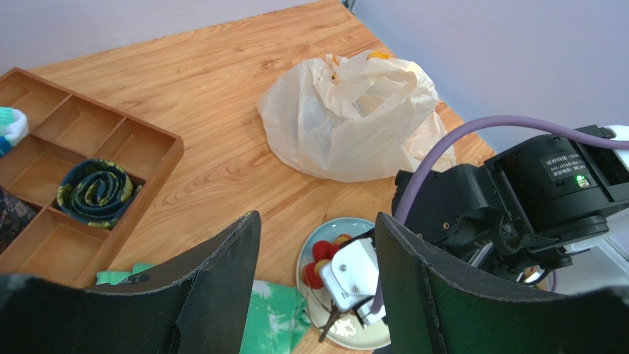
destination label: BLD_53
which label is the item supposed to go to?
It should go to BLD_53.

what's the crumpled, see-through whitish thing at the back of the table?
It's a plastic bag.

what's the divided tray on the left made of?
It looks like it's made of wood.

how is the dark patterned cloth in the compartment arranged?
rolled up

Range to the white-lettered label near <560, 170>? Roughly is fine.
The camera is 9 in from the white-lettered label near <560, 170>.

